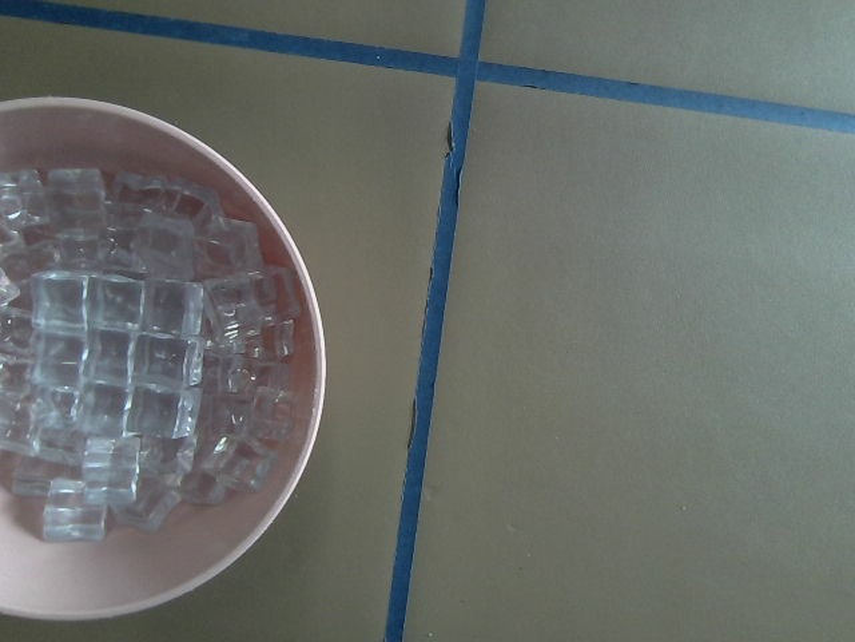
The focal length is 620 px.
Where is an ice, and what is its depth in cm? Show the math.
Position in the image: (70, 520)
Endpoints: (74, 480), (74, 539)
Size in pixels = 539 - 480 = 59 px
Physical size: about 2.6 cm
Distance from the camera = focal length * physical size / size in pixels = 620 * 2.6 / 59 = 27.3 cm
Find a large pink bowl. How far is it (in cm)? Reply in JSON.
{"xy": [131, 571], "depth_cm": 26.7}
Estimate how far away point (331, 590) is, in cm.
34.2
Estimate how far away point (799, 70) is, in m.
0.333
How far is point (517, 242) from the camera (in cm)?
33.4
